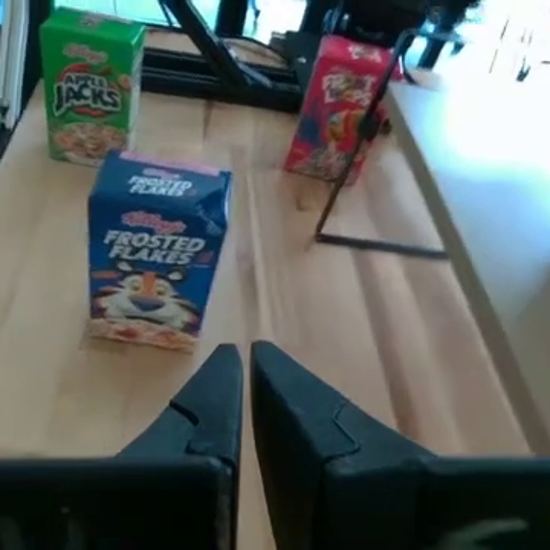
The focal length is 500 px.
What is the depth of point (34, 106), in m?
0.512
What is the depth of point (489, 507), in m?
0.035
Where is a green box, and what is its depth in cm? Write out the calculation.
Position in the image: (90, 43)
Opposite edges: (44, 83), (139, 91)
Span in pixels = sqrt((139 - 44)^2 + (91 - 83)^2) = 95 px
Actual span ≈ 7.9 cm
Depth = focal length * actual span / span in pixels = 500 * 7.9 / 95 = 41.6 cm
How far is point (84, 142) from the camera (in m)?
0.441
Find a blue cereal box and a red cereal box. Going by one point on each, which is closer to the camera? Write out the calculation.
Blue cereal box: at (158, 199), depth ≈ 25.2 cm
Red cereal box: at (352, 63), depth ≈ 42.0 cm
Depths: 25.2 < 42.0
Answer: blue cereal box
